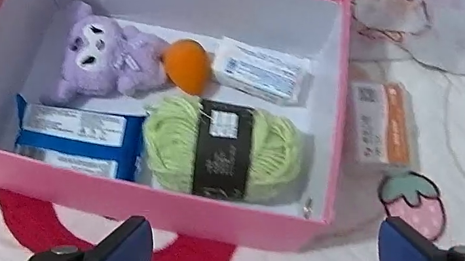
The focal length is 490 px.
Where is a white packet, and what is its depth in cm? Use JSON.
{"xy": [262, 70], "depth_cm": 45.4}
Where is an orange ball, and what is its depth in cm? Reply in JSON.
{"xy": [187, 61], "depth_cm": 43.3}
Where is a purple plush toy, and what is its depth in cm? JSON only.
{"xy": [103, 57], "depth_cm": 41.7}
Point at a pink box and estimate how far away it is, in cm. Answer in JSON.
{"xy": [150, 194], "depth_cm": 30.8}
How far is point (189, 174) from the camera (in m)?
0.363
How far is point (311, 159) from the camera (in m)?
0.405
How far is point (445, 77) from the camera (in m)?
0.505
